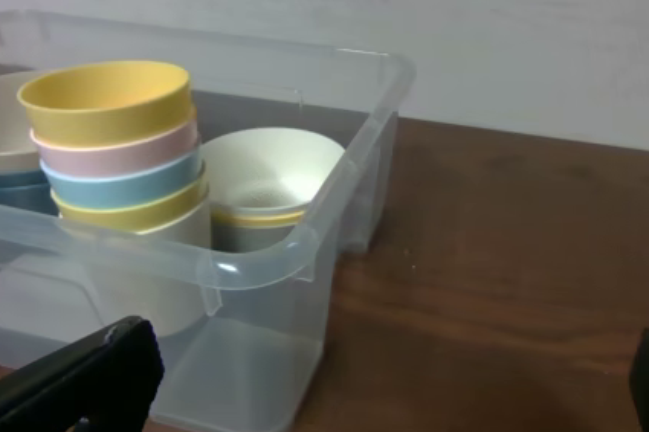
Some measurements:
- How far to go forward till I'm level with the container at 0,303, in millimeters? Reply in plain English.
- Projected onto the approach axis, the distance from the fingertips to the container at 0,303 comes to 116 mm.
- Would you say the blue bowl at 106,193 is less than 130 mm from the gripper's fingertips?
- no
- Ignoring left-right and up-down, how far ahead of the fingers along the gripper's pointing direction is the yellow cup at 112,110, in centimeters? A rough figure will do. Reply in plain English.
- For the fingertips to be even with the yellow cup at 112,110, the arm must advance 13 cm.
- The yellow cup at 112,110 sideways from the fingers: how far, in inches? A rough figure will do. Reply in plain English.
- The left-right offset of the yellow cup at 112,110 with respect to the end effector is 5 in to the left.
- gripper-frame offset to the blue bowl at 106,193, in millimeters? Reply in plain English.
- Measured from the fingertips in the tool frame, the blue bowl at 106,193 lies 131 mm to the left, 27 mm down and 133 mm forward.
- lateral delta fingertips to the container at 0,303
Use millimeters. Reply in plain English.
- Measured left/right from the fingertips, the container at 0,303 sits 185 mm to the left.
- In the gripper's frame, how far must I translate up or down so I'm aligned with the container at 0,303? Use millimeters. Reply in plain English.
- The TCP, moving up or down in the gripper frame to center on the container at 0,303, needs to go 78 mm down.
